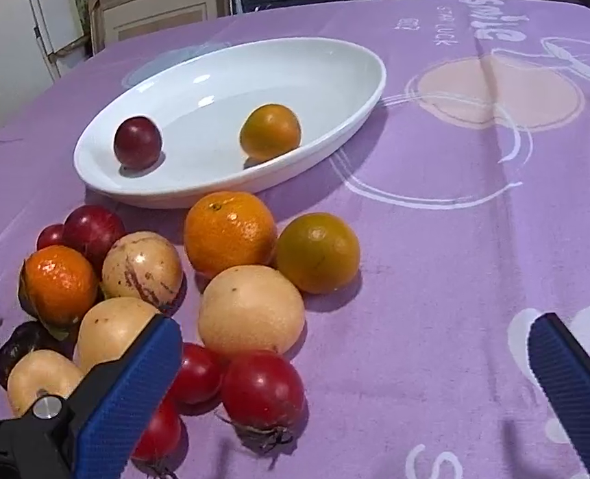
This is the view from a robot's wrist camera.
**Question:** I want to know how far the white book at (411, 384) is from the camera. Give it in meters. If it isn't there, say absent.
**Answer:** absent

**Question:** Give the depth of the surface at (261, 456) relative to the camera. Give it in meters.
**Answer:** 0.150

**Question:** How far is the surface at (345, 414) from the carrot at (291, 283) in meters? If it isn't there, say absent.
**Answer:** absent

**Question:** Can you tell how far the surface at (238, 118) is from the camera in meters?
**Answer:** 0.345

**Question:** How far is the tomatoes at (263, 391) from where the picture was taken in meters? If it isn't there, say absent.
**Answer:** 0.142

